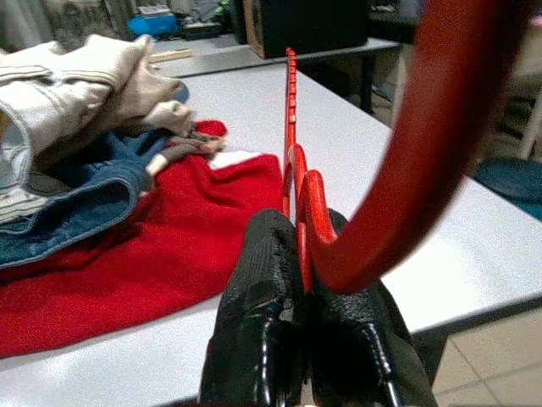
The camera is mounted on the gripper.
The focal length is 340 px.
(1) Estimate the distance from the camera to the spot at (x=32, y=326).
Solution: 0.191 m
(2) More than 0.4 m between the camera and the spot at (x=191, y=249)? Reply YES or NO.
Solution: NO
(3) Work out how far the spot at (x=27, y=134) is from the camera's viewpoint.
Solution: 0.203 m
